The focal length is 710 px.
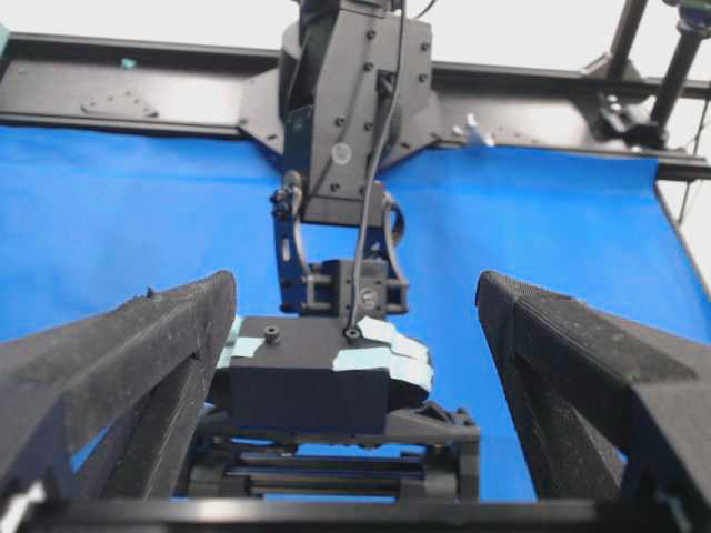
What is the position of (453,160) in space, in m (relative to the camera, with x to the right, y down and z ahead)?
(0.105, -0.096, 0.671)

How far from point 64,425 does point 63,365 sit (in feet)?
0.038

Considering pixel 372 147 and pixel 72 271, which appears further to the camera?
pixel 72 271

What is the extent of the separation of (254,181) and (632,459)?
0.579m

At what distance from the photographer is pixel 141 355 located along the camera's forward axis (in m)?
0.113

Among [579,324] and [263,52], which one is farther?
[263,52]

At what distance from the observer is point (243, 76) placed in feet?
2.616

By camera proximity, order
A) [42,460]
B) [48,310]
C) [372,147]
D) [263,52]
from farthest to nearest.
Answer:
[263,52]
[48,310]
[372,147]
[42,460]

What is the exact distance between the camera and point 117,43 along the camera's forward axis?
0.806 meters

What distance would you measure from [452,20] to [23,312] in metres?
0.671

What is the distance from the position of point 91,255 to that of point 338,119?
303mm

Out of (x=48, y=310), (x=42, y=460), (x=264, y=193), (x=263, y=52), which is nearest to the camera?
(x=42, y=460)

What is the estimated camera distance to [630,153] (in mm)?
702

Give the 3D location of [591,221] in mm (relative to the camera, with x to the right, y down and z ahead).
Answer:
(224, -36, 639)

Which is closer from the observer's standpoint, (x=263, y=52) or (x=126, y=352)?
(x=126, y=352)

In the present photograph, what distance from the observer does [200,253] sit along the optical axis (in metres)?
0.576

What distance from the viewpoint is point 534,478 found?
127mm

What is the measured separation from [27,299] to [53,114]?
9.45 inches

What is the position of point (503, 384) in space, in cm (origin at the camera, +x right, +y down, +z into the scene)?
(3.3, 2.5, 14.5)

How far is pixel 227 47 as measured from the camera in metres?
0.815

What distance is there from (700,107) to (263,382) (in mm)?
742

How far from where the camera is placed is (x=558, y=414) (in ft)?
0.433

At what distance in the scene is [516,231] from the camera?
62.1cm
